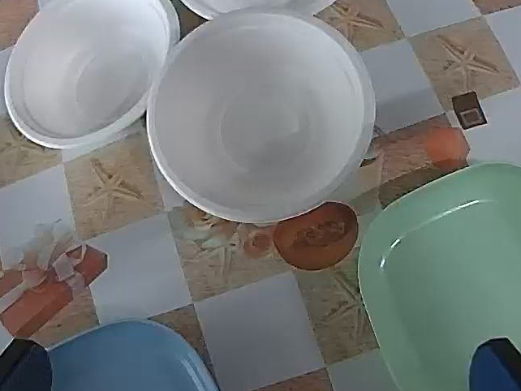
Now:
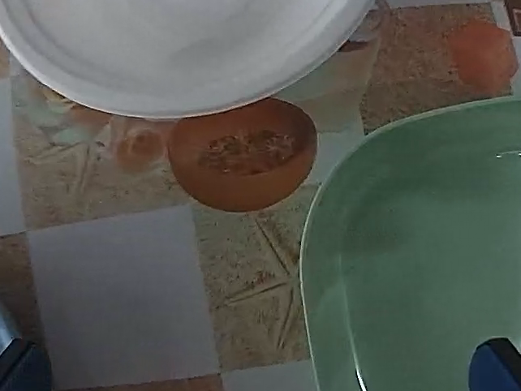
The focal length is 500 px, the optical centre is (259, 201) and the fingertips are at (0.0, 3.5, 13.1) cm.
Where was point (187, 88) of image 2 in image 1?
[278, 203]
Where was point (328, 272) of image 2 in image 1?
[379, 295]
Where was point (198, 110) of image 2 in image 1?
[287, 216]
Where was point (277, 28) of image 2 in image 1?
[322, 162]
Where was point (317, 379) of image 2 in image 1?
[386, 359]
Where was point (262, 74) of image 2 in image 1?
[320, 188]
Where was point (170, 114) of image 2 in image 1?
[271, 220]
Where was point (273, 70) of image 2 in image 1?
[326, 186]
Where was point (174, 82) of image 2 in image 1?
[269, 201]
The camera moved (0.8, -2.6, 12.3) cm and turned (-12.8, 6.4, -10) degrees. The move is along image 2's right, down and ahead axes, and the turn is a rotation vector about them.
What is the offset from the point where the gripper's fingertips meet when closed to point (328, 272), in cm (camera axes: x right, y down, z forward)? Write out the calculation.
In image 1: (379, 295)
Lens distortion: small
Without the rotation = (379, 295) rotated by (12.8, -6.4, 10) degrees = (312, 196)
Parallax in y = 196 - 272 = -76 px
Pixels from centre = 196 - 201 = -5 px
Depth = (focal length * move down - pixels from centre * move ahead) / parallax = (500 * (-2.6) - (-5) * 12.3) / (-76) = (-1300 - (-61.5)) / (-76) = -1238.5 / (-76) = 16.3 cm
Right of the camera = (x - centre x) * depth / focal length = (328 - 259) * 16.3 / 500 = 2.2 cm
Down from the camera = (y - centre y) * depth / focal length = (272 - 201) * 16.3 / 500 = 2.3 cm
From the fingertips = (right, down, depth) - fingertips = (2.2, 2.3, 16.3) - (0.0, 3.5, 13.1) = (2.2, -1.2, 3.2) cm
Between the fingers? no
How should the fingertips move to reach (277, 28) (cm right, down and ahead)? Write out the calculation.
In image 1: (322, 162)
Lens distortion: too large to triangulate
Depth by eye ≈ 14.7 cm
Right of the camera ≈ 0.5 cm
Down from the camera ≈ -5.3 cm
From the fingertips = (right, down, depth) - fingertips = (0.5, -5.3, 14.7) - (0.0, 3.5, 13.1) = (0.5, -8.8, 1.6) cm
Between the fingers? no
